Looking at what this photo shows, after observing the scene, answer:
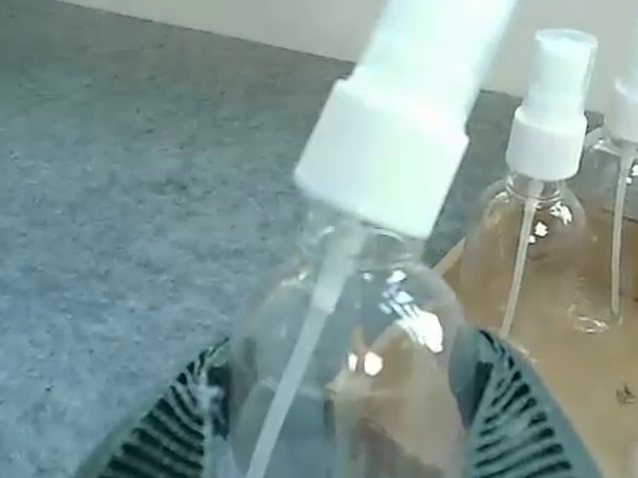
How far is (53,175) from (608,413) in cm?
33.8

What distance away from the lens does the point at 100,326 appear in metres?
0.31

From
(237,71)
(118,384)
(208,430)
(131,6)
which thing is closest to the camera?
(208,430)

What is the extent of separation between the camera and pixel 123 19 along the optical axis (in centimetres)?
59.9

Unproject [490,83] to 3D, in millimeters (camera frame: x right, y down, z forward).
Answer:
(127, -116, 465)

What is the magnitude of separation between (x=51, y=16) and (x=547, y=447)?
2.102 feet

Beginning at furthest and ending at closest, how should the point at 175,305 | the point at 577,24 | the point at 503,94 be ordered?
the point at 503,94 → the point at 577,24 → the point at 175,305

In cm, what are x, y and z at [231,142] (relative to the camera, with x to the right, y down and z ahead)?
(-5.7, -6.3, 42.7)

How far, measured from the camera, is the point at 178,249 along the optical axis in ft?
1.14

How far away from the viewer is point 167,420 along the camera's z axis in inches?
3.78

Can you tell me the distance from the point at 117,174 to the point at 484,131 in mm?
236

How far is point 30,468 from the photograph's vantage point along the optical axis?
0.26 meters

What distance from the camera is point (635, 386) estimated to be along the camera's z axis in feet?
0.85

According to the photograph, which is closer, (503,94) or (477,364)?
(477,364)

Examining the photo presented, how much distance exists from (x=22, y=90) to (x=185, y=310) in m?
0.29

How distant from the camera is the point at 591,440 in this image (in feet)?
0.79

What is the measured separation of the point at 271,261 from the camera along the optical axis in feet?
1.10

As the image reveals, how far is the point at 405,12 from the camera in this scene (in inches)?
3.55

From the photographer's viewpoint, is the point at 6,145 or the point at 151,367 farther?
the point at 6,145

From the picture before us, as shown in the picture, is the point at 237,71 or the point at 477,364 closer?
the point at 477,364

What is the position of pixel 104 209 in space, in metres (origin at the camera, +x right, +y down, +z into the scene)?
(-0.122, -0.017, 0.379)

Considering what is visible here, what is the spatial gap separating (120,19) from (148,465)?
582mm

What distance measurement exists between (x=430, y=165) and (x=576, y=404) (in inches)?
7.75
